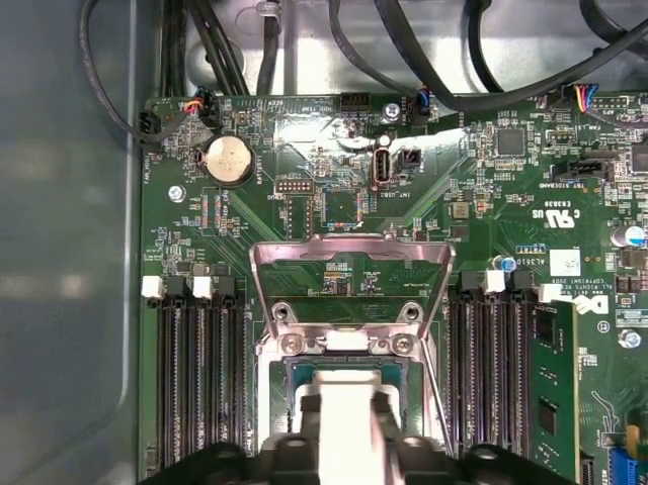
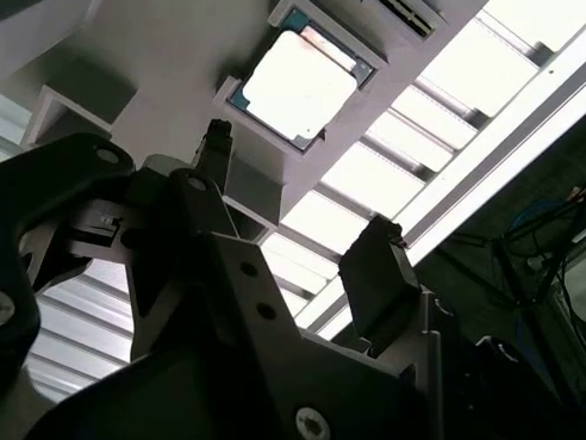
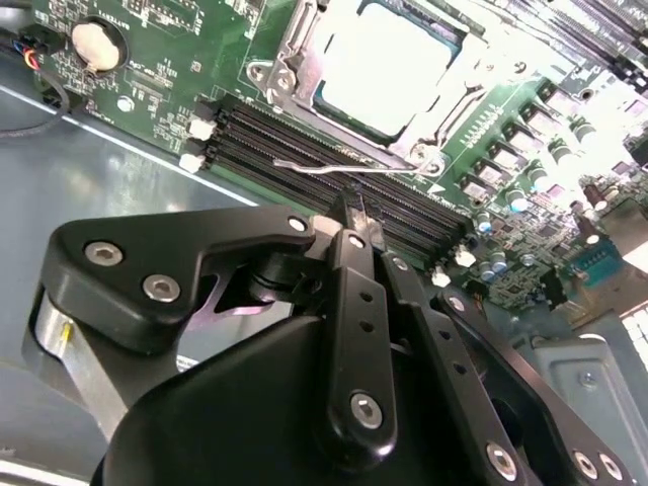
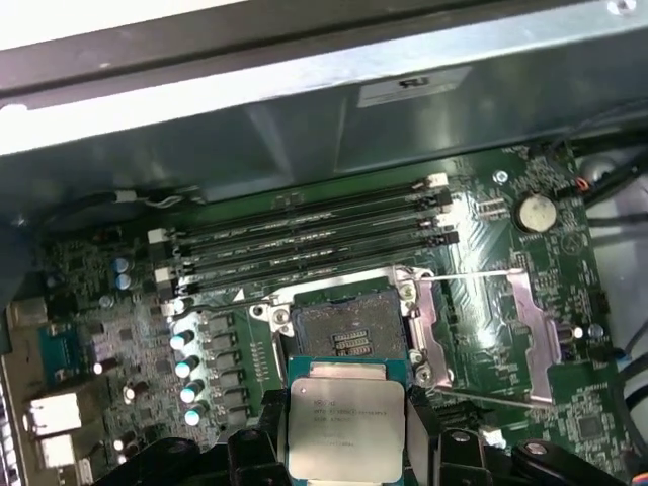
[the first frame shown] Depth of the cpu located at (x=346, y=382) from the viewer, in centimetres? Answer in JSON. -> {"answer_cm": 16.5}
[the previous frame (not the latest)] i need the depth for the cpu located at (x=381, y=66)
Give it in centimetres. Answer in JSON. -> {"answer_cm": 16.0}
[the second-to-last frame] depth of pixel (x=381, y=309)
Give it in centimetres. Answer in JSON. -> {"answer_cm": 9.0}
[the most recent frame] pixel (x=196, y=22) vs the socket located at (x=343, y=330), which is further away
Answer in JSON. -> {"answer": "socket located at (x=343, y=330)"}
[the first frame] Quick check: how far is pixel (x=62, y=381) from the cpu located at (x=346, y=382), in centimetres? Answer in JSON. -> {"answer_cm": 10.2}
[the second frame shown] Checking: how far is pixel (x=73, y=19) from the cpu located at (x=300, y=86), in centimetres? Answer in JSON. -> {"answer_cm": 10.5}
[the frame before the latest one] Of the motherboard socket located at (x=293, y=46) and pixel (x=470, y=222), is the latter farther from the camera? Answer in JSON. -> {"answer": true}
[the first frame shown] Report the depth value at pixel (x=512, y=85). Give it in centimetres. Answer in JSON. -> {"answer_cm": 18.8}
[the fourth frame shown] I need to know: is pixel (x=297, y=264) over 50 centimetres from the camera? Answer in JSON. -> {"answer": false}
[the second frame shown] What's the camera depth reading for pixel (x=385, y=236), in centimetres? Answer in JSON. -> {"answer_cm": 14.4}
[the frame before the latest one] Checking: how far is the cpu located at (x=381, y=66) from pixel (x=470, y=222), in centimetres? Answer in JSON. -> {"answer_cm": 9.7}
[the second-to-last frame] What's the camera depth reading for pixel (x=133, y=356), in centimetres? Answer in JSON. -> {"answer_cm": 6.8}
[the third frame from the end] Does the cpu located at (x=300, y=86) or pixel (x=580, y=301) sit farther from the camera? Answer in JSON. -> {"answer": "pixel (x=580, y=301)"}
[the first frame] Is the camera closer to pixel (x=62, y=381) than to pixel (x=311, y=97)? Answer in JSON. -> {"answer": true}
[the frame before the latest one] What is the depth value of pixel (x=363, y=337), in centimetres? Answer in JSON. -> {"answer_cm": 7.8}
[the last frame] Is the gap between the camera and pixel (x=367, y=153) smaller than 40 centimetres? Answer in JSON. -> {"answer": true}
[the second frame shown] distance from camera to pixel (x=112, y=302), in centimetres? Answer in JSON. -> {"answer_cm": 34.7}
